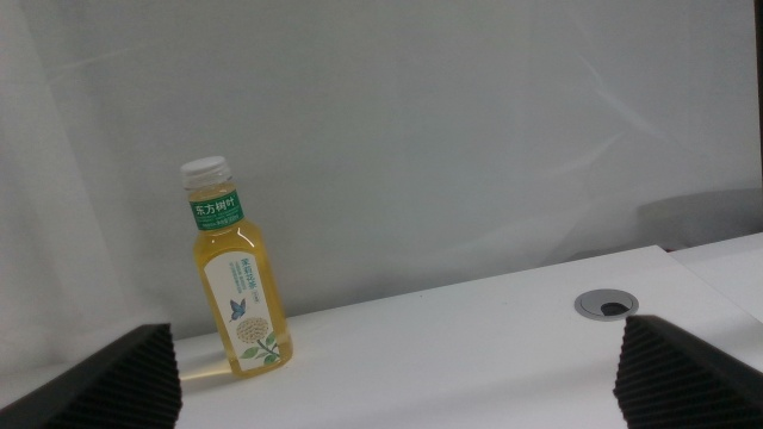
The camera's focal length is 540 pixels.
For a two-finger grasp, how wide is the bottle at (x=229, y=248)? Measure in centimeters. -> 6.1 centimeters or so.
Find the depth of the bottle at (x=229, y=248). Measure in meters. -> The depth is 0.483 meters.
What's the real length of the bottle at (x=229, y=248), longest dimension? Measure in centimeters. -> 21.1 centimeters.
